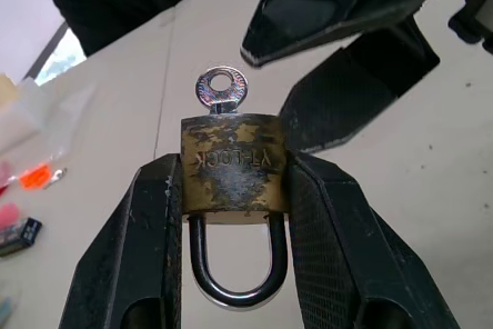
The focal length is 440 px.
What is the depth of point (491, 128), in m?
0.232
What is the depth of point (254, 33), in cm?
10.1
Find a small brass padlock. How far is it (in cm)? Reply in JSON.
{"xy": [233, 156], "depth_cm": 9.5}
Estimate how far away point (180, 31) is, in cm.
63.8
